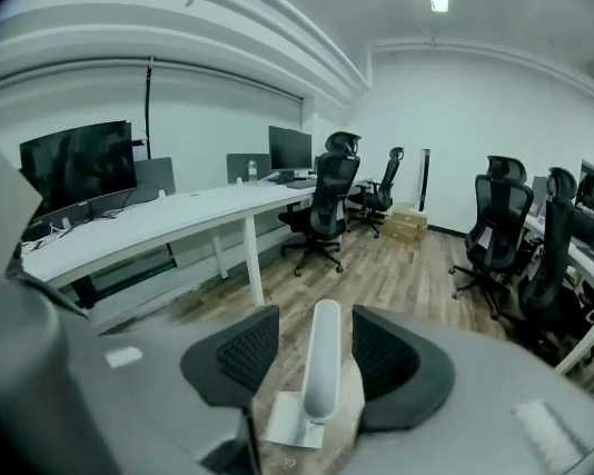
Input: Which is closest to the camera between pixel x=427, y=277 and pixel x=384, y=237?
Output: Pixel x=427, y=277.
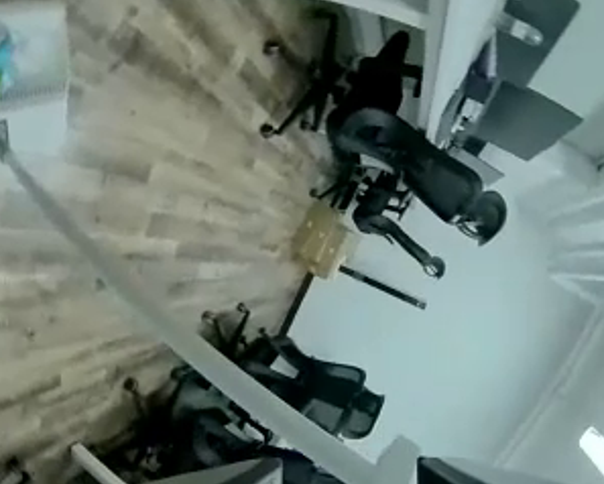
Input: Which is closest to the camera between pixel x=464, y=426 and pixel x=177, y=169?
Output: Pixel x=177, y=169.
